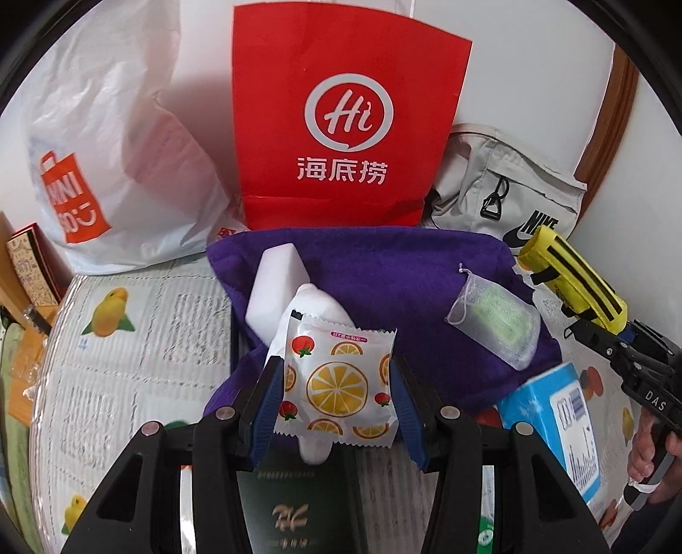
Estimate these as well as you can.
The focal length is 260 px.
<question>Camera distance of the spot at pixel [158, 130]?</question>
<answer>approximately 0.153m</answer>
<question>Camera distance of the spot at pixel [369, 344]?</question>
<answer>approximately 0.126m</answer>
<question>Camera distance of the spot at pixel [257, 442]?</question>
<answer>approximately 0.070m</answer>
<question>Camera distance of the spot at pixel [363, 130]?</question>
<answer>approximately 0.220m</answer>
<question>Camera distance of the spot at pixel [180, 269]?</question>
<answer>approximately 0.261m</answer>
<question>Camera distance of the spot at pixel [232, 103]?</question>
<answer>approximately 0.187m</answer>
